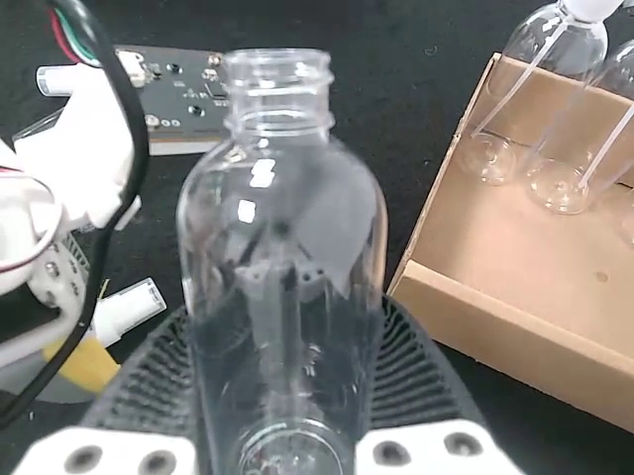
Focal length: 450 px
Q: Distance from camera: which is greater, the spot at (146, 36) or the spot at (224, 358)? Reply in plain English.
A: The spot at (146, 36), I'd say.
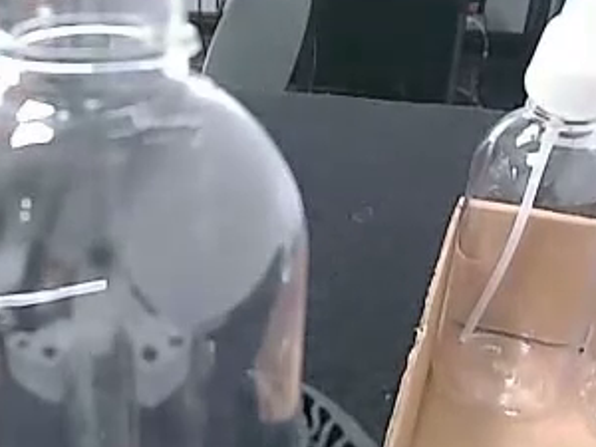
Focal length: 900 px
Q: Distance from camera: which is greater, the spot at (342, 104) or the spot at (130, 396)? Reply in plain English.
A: The spot at (342, 104), I'd say.
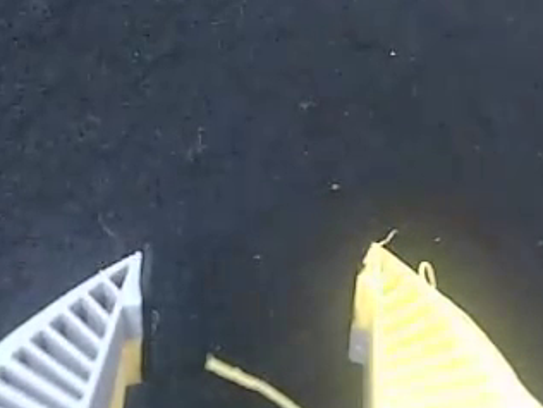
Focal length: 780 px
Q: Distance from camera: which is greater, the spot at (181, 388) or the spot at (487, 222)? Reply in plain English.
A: The spot at (487, 222), I'd say.
